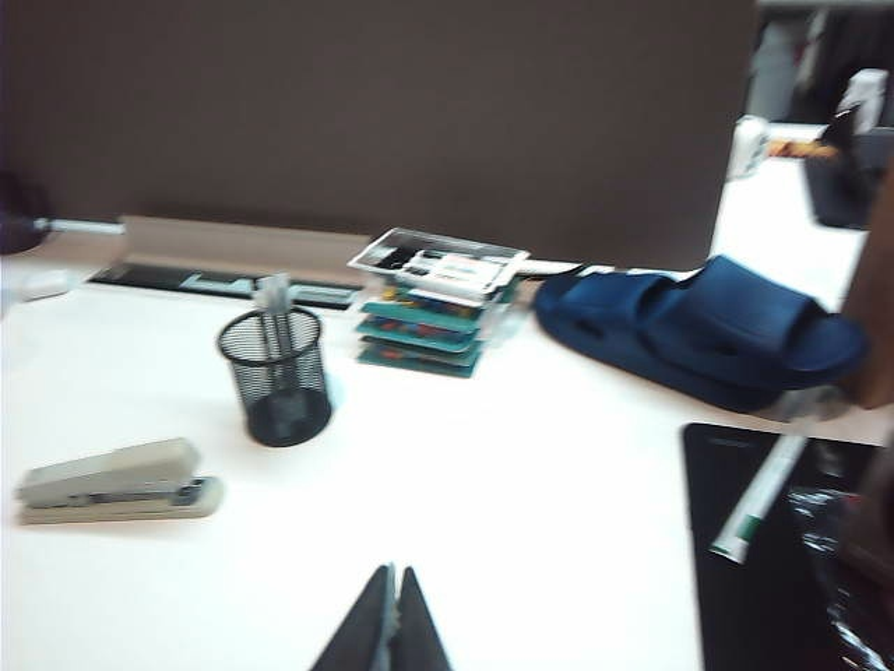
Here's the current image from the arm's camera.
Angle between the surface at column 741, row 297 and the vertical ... 64 deg
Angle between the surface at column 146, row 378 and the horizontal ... 0 deg
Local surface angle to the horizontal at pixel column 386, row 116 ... 89 deg
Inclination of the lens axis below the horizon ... 34 deg
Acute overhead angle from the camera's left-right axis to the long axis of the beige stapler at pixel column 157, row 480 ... 4 deg
